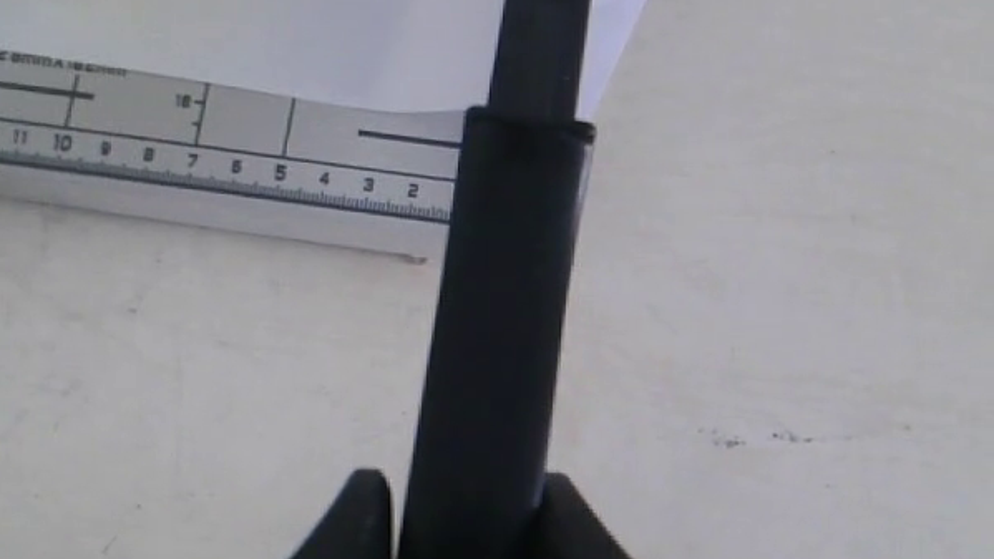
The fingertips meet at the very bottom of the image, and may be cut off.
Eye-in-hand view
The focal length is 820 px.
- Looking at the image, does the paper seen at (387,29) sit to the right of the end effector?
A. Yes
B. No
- B. No
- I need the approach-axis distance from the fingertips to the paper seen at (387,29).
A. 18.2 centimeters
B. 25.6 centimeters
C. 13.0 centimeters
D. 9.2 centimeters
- D. 9.2 centimeters
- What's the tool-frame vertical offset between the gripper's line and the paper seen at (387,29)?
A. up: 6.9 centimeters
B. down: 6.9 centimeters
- A. up: 6.9 centimeters
